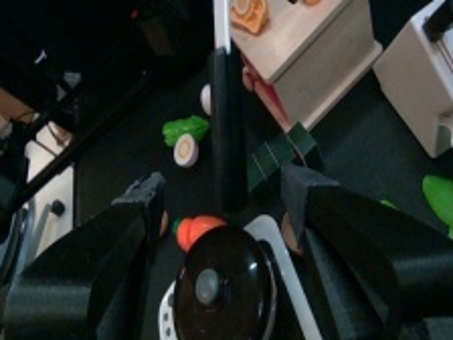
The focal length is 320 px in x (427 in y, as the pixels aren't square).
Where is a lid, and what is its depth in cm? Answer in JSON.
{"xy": [223, 290], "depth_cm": 31.0}
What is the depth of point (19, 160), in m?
0.745
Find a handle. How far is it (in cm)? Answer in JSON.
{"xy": [451, 13], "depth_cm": 21.9}
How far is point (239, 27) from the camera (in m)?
0.418
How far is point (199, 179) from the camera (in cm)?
49.8
